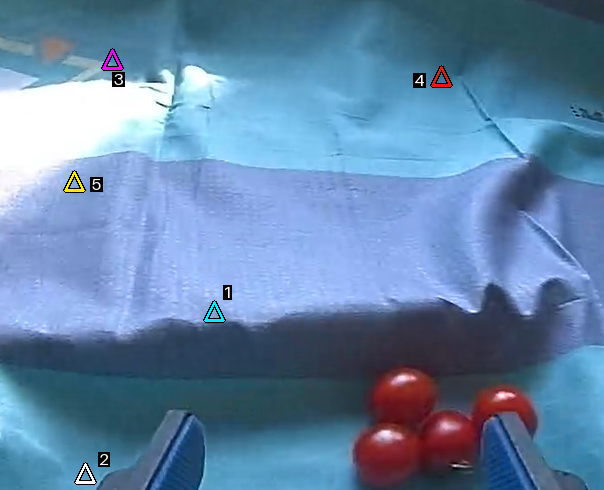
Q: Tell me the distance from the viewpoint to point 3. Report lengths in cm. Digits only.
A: 38.5
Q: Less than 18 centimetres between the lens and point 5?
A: nope
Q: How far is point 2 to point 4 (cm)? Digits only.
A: 39.4
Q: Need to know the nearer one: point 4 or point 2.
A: point 2
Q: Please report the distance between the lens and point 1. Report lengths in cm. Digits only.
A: 22.2
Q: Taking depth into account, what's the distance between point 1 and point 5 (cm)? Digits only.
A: 14.1
